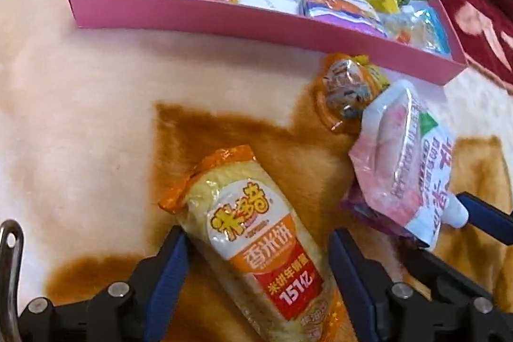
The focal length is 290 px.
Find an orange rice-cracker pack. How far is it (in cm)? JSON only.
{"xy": [259, 250], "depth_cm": 10.1}
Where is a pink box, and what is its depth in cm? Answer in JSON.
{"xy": [93, 6], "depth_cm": 12.8}
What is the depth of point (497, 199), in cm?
17.8
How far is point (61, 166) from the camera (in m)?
0.116
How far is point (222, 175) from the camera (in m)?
0.109
